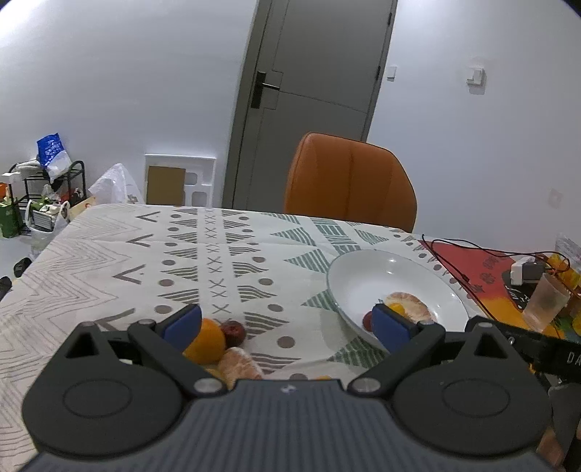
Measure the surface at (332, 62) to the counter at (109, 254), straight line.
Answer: My estimate is 167.3 cm.
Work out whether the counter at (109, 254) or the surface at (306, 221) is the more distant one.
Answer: The farther one is the surface at (306, 221).
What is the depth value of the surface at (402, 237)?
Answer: It's 56.8 cm away.
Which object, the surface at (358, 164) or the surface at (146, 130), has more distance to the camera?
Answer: The surface at (146, 130) is further away.
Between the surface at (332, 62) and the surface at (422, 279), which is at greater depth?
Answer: I think the surface at (332, 62).
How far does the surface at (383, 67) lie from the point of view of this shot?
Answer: I'd estimate 145.7 cm.
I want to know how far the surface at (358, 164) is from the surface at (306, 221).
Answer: approx 39.5 cm
